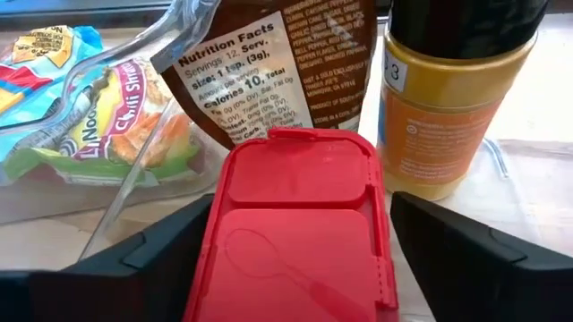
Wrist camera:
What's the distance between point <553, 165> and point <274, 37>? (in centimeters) ~16.7 centimeters
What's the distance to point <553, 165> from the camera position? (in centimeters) ~15.5 centimeters
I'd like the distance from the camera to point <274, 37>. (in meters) ~0.092 meters
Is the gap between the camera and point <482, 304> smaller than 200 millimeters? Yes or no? Yes
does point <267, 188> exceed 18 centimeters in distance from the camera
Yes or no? No
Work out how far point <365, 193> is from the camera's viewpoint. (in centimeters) ~7.7 centimeters
